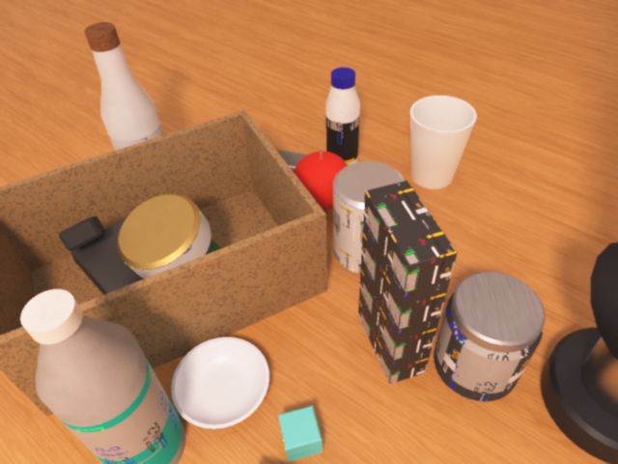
[INFO] more remote of the block at (300, 433) and the cup at (438, 146): The cup.
[INFO] the plug at (81, 233) depth (from camera): 18.5 inches.
[INFO] depth reading for point (84, 6): 43.8 inches.
[INFO] the jar at (488, 335) camera distance: 15.6 inches.
[INFO] depth diff point (266, 203) - point (16, 404): 6.1 inches.
[INFO] true distance the jar at (488, 335) to the block at (300, 433): 6.8 inches.
[INFO] 3D dist the cup at (438, 146) to the plug at (81, 233): 15.9 inches.
